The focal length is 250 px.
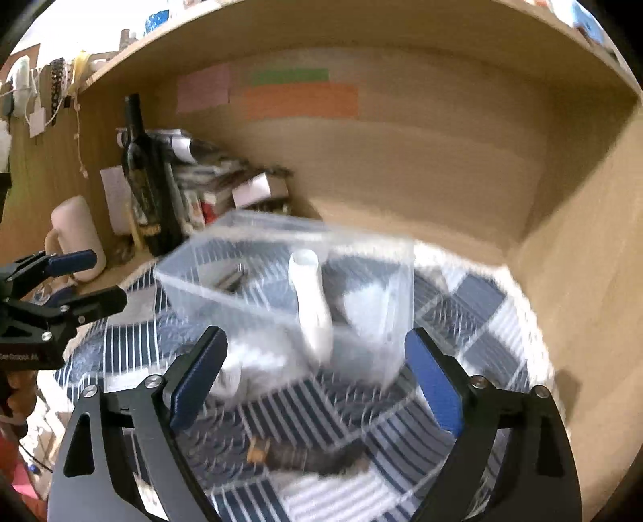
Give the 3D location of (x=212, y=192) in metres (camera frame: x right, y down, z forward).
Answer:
(-0.169, -0.120, 0.366)

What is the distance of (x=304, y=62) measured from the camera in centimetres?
29.3

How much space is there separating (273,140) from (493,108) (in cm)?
36.9

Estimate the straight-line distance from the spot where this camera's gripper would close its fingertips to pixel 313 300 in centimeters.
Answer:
13.4

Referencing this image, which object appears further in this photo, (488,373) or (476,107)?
(476,107)

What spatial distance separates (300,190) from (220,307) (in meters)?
0.289

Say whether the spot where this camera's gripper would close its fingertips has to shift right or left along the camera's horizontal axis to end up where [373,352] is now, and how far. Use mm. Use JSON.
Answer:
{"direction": "right", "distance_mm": 42}

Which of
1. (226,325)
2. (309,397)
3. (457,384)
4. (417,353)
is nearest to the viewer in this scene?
(457,384)

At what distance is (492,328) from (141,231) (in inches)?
22.06

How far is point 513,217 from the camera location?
0.313m

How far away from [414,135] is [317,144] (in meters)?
0.159

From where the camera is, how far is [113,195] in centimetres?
35.6

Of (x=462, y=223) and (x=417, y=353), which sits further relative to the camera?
(x=462, y=223)

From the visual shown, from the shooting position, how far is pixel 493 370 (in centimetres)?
20.5

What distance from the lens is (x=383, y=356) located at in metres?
0.175

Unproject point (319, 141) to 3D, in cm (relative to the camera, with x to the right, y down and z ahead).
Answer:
(0.5, -20.5, 37.0)

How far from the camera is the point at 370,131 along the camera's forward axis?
0.334 metres

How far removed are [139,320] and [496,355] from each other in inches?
17.54

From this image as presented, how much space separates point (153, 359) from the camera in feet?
0.713

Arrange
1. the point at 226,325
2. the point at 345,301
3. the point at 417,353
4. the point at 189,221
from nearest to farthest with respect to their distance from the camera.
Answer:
the point at 417,353, the point at 226,325, the point at 345,301, the point at 189,221

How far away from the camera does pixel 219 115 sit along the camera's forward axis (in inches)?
15.23

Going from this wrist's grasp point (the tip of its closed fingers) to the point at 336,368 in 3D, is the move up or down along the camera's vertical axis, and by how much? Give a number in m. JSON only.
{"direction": "down", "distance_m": 0.057}

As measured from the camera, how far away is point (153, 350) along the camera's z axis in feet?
0.743

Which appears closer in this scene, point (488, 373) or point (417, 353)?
point (417, 353)

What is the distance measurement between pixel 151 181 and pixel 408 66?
0.427 metres

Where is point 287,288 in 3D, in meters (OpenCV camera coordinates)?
(-0.038, 0.028, 0.320)

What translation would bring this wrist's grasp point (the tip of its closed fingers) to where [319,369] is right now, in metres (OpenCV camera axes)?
(0.002, 0.063, 0.095)
